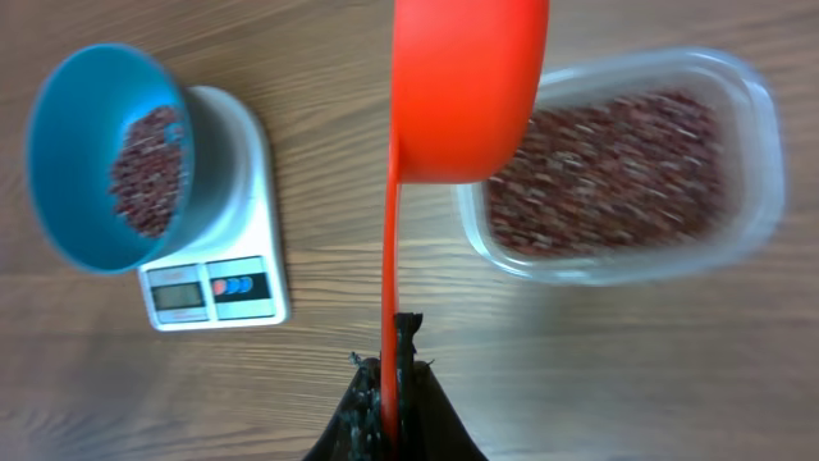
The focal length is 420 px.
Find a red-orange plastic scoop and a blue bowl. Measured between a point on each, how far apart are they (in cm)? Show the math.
Red-orange plastic scoop: at (467, 42), depth ≈ 8.9 cm
Blue bowl: at (109, 83), depth ≈ 33.5 cm
Offset across the image ≈ 26.7 cm
Depth offset = 33.5 − 8.9 = 24.6 cm
Total distance = √(offset across the image² + depth offset²) = √(26.7² + 24.6²) = 36.3 cm
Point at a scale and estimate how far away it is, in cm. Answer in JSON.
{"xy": [214, 286], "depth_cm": 37.7}
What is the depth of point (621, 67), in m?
0.229
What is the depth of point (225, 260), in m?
0.369
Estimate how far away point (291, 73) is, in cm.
37.0
